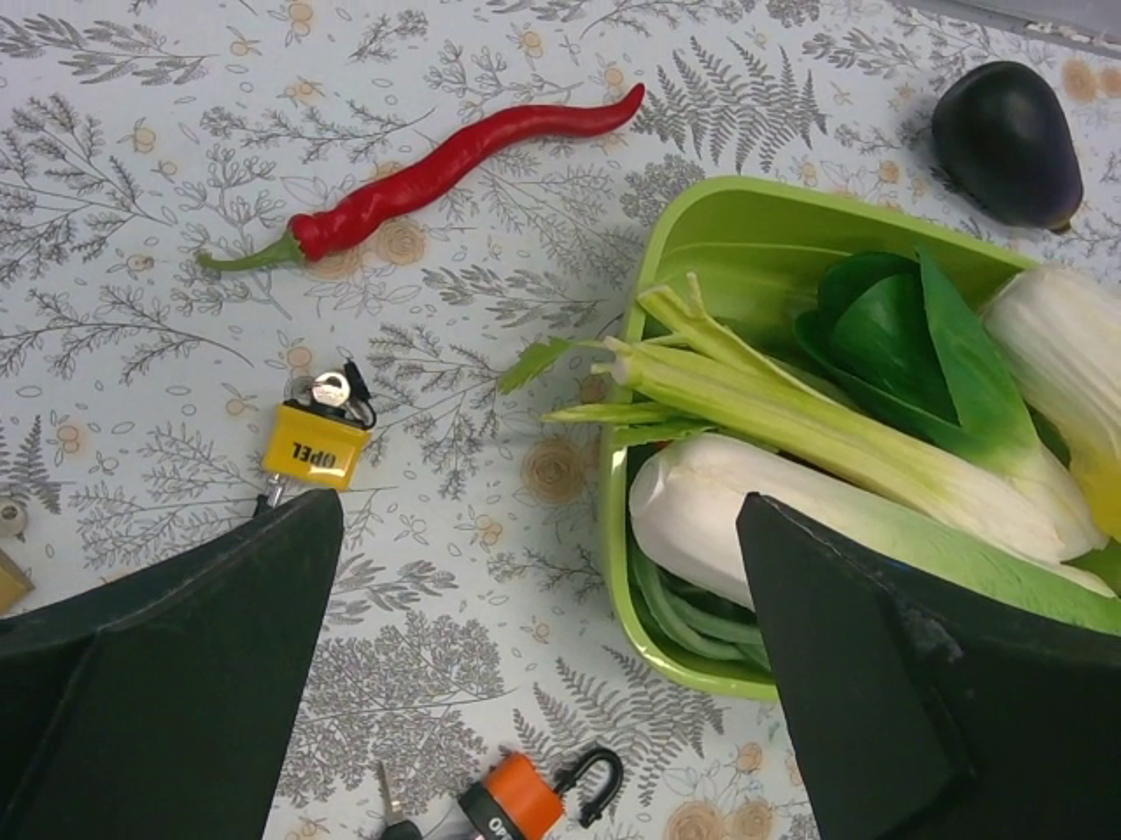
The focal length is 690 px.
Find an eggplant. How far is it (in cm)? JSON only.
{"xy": [1008, 119], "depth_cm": 45.8}
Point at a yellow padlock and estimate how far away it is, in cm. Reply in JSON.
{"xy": [316, 438], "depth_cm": 34.5}
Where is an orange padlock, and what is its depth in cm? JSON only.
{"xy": [514, 805], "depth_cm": 36.2}
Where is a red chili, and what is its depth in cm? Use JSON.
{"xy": [438, 167], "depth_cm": 39.0}
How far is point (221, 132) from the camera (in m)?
0.372
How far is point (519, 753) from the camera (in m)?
0.377
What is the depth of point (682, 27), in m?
0.466
